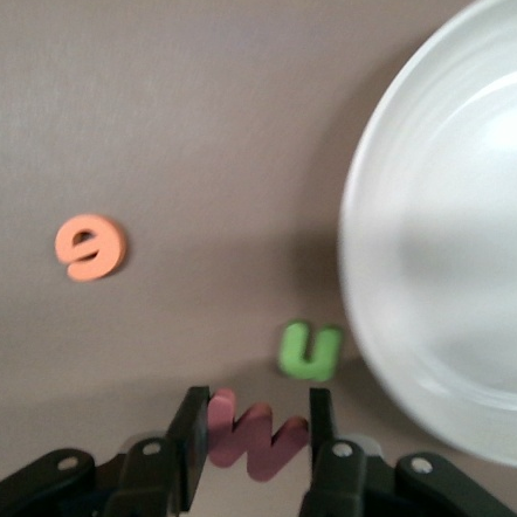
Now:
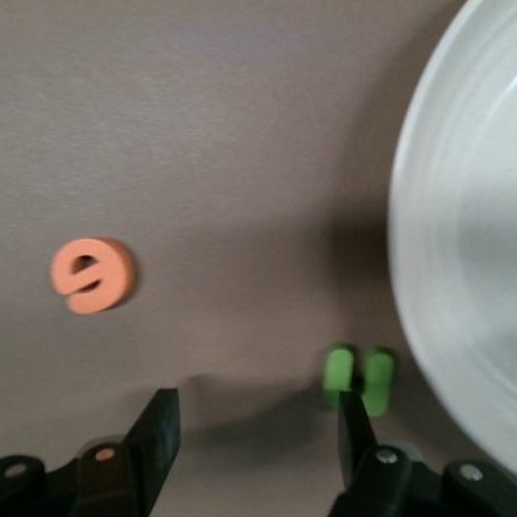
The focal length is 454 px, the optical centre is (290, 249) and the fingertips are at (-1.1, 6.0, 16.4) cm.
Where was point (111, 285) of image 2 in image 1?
[106, 258]
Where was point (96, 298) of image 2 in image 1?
[92, 268]
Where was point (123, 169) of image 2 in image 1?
[123, 158]
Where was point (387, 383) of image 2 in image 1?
[334, 354]
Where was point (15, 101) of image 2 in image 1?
[33, 90]
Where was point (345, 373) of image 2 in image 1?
[299, 345]
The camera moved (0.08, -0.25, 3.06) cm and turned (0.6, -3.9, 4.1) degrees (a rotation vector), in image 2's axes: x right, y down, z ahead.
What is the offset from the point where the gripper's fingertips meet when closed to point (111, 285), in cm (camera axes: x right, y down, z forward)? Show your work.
In image 1: (106, 258)
Lens distortion: small
Corrected for the turn = (106, 258) rotated by (-0.6, 3.9, -4.1) degrees = (142, 274)
Parallax in x = 142 - 111 = 31 px
Pixels from centre = 142 - 290 = -148 px
Depth = (focal length * move right - pixels from centre * move ahead) / parallax = (454 * 0.08 - (-148) * 3.06) / 31 = (36.32 - (-452.88)) / 31 = 489.2 / 31 = 15.8 cm
Right of the camera = (x - centre x) * depth / focal length = (111 - 290) * 15.8 / 454 = -6.2 cm
Down from the camera = (y - centre y) * depth / focal length = (285 - 249) * 15.8 / 454 = 1.3 cm
Offset = (right, down, depth) - fingertips = (-6.2, 1.3, 15.8) - (-1.1, 6.0, 16.4) = (-5.1, -4.7, -0.6) cm
Between the fingers? no
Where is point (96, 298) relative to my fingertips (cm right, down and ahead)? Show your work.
In image 1: (92, 268)
Lens distortion: small
Corrected for the turn = (92, 268) rotated by (-0.6, 3.9, -4.1) degrees = (130, 285)
Parallax in x = 130 - 96 = 34 px
Pixels from centre = 130 - 290 = -160 px
Depth = (focal length * move right - pixels from centre * move ahead) / parallax = (454 * 0.08 - (-160) * 3.06) / 34 = (36.32 - (-489.6)) / 34 = 525.92 / 34 = 15.5 cm
Right of the camera = (x - centre x) * depth / focal length = (96 - 290) * 15.5 / 454 = -6.6 cm
Down from the camera = (y - centre y) * depth / focal length = (298 - 249) * 15.5 / 454 = 1.7 cm
Offset = (right, down, depth) - fingertips = (-6.6, 1.7, 15.5) - (-1.1, 6.0, 16.4) = (-5.5, -4.3, -0.9) cm
Between the fingers? no
